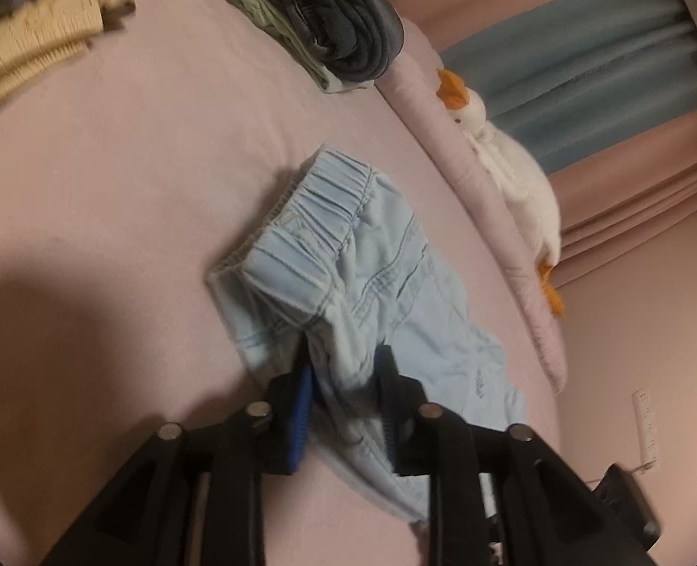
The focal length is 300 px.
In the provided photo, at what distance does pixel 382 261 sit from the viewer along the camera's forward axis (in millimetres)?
166

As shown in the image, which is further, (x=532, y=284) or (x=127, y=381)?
(x=532, y=284)

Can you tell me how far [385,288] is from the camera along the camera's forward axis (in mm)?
170

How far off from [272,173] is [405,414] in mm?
161

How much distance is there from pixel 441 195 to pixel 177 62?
1.485 feet

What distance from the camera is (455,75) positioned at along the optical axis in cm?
57.4

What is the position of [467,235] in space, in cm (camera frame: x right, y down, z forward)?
(22.3, -9.0, 52.6)

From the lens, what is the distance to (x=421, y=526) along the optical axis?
16.1 cm

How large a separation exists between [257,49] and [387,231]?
23.6cm

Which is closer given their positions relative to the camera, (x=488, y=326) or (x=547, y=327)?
(x=488, y=326)

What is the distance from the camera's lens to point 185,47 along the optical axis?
14.5 centimetres

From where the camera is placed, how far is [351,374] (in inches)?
4.55

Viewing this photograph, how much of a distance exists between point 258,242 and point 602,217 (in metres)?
1.858

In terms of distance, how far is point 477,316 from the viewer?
15.99 inches

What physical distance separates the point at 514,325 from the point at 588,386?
1.026m

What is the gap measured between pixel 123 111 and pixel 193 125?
0.045 meters

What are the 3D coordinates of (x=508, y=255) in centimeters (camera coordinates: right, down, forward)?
(38.0, -6.4, 63.7)

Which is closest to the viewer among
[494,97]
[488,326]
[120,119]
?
[120,119]

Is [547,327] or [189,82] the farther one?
[547,327]

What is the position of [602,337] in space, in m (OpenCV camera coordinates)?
(1.367, 0.298, 1.156)

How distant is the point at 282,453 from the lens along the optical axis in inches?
2.85

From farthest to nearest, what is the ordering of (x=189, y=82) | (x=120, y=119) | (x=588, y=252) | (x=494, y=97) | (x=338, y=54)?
(x=588, y=252)
(x=494, y=97)
(x=338, y=54)
(x=189, y=82)
(x=120, y=119)

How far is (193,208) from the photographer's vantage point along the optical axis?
126 mm
